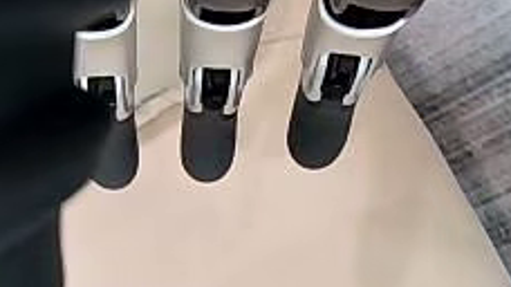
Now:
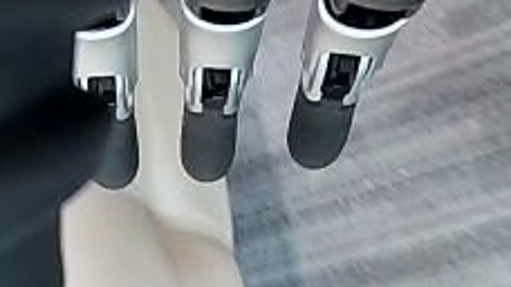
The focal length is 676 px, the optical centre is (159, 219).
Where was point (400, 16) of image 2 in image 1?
on the gripper
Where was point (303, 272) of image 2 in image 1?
[501, 207]
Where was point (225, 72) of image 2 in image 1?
on the gripper
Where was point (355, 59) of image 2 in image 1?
on the gripper
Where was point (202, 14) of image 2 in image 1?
on the gripper
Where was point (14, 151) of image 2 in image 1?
on the gripper
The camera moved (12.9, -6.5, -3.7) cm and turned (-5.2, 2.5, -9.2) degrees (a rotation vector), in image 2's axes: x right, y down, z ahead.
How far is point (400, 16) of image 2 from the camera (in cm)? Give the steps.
Match in image 1: it moves with the camera, so can't triangulate
Depth ~ 12.9 cm
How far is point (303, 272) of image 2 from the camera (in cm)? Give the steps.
Match in image 1: (501, 207)
Lens distortion: small
With the camera's turn undone = (501, 207) rotated by (5.2, -2.5, 9.2) degrees = (468, 198)
Parallax in x = 468 - 303 = 165 px
Pixels from centre = 468 - 159 = 309 px
Depth = (focal length * move right - pixels from centre * move ahead) / parallax = (676 * 12.9 - 309 * (-3.7)) / 165 = (8720.4 - (-1143.3)) / 165 = 9863.7 / 165 = 59.8 cm
